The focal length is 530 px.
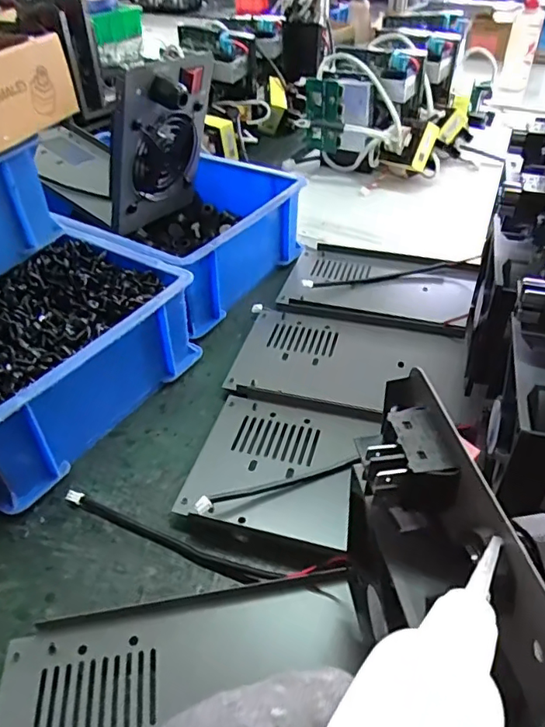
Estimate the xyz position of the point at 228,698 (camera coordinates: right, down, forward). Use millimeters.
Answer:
(-8, 62, 100)

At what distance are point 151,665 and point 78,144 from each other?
593 mm

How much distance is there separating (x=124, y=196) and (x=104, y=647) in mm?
396

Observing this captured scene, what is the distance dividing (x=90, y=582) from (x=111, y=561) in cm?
1.6

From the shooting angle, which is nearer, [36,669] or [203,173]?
[36,669]

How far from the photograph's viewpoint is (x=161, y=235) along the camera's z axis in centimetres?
58.1

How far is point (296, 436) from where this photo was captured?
382 mm

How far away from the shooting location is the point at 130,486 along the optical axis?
1.208ft

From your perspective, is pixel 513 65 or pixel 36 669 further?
pixel 513 65

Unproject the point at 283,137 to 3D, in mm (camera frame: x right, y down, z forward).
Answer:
(19, -387, 916)

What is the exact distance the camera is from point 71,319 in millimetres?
393

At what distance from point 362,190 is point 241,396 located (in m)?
0.45

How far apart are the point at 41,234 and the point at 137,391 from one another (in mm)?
153

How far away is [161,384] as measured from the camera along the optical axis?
0.44 metres

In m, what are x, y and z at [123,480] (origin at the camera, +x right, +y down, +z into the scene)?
(-0.104, 0.082, 0.373)

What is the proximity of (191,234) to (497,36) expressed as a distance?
47.31 inches

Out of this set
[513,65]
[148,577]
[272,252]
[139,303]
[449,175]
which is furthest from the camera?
[513,65]

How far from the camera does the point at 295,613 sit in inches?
11.34

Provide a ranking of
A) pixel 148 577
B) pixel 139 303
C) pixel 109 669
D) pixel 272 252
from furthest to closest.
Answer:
pixel 272 252 > pixel 139 303 > pixel 148 577 > pixel 109 669

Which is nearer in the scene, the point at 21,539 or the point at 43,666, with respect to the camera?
the point at 43,666

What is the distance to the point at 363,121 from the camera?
0.74m

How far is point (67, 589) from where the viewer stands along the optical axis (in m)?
0.31

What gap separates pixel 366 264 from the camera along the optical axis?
1.850 ft
